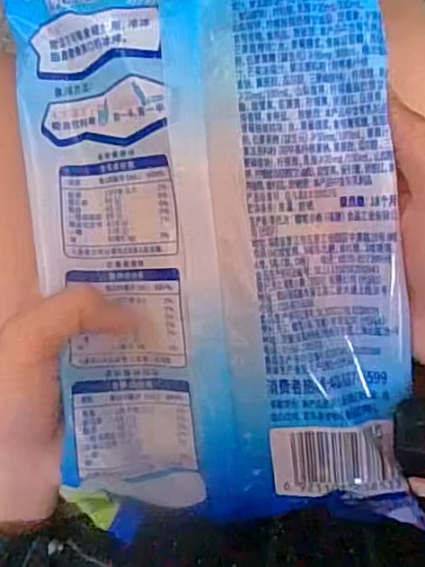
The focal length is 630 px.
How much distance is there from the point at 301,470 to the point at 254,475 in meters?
0.020

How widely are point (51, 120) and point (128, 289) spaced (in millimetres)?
83

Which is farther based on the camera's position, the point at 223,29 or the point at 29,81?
the point at 29,81

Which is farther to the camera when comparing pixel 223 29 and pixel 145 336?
pixel 145 336

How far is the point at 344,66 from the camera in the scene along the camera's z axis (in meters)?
0.247

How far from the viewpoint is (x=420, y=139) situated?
24.0cm

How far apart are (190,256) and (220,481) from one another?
0.327 ft

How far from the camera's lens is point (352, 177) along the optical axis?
0.832 feet

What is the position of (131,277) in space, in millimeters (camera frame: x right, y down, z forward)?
(-35, -3, 273)

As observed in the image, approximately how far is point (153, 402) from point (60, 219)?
8.9 cm

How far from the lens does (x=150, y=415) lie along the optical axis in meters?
0.275

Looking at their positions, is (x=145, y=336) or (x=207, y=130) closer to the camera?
(x=207, y=130)

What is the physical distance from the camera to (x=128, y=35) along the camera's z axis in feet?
0.829

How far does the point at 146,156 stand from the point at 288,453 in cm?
13.9

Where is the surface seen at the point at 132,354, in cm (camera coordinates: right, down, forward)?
(-3.4, 3.0, 27.4)

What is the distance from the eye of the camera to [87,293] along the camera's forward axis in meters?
0.256

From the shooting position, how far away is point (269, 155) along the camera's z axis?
0.253m

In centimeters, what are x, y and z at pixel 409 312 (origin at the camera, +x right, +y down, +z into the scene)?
(8.2, 1.2, 26.4)

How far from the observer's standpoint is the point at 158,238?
264mm

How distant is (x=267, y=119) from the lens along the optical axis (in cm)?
25.1

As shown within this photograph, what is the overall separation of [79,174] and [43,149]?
1.9 cm
